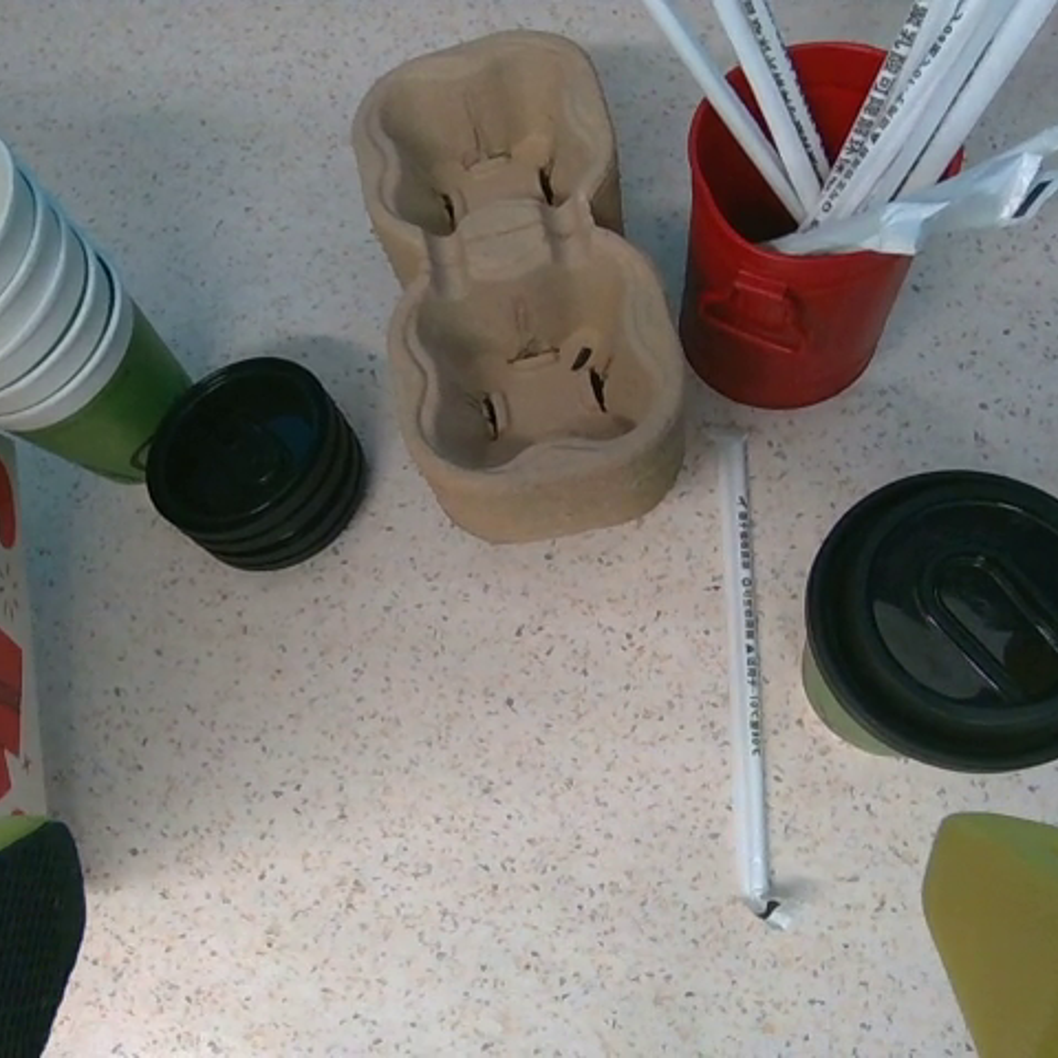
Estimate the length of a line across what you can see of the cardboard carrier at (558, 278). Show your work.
Actual size ~ 9.7 cm
Edges: (395, 309), (648, 262)
Apparent size = sqrt((648 - 395)**2 + (309 - 262)**2) = 257 px
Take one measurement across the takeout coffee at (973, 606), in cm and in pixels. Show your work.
Actual size ~ 8.8 cm
Edges: (973, 472), (973, 772)
Apparent size = 772 - 472 = 300 px
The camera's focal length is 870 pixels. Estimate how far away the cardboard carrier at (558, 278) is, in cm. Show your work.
Distance from the camera = focal length * actual size / apparent size = 870 * 9.7 / 257 = 32.8 cm
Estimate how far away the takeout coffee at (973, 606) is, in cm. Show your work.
Distance from the camera = focal length * actual size / apparent size = 870 * 8.8 / 300 = 25.5 cm
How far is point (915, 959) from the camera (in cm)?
31.6
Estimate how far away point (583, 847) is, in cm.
35.0
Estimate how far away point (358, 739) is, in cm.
38.2
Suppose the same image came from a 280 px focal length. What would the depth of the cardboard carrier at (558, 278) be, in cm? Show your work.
Distance from the camera = focal length * actual size / apparent size = 280 * 9.7 / 257 = 10.6 cm
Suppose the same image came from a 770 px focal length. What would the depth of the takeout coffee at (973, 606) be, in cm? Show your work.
Distance from the camera = focal length * actual size / apparent size = 770 * 8.8 / 300 = 22.6 cm
